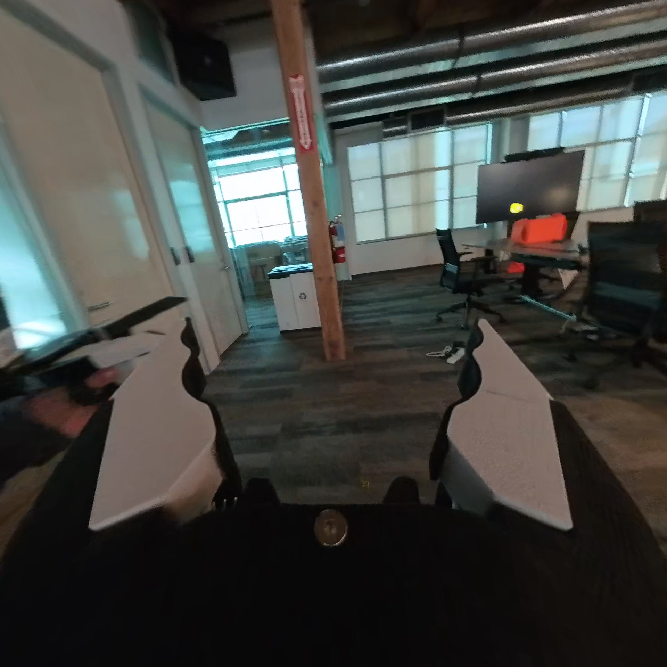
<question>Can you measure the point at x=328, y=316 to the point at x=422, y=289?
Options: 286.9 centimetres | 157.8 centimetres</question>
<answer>286.9 centimetres</answer>
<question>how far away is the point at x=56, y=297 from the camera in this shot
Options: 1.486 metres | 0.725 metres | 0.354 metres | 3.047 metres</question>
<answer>1.486 metres</answer>
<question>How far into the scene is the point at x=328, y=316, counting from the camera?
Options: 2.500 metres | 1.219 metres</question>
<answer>2.500 metres</answer>
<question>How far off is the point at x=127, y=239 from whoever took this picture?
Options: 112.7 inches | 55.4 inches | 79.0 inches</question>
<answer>79.0 inches</answer>
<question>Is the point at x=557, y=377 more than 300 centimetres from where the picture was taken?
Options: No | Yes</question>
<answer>No</answer>
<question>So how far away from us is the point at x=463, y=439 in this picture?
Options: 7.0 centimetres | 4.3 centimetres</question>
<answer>7.0 centimetres</answer>
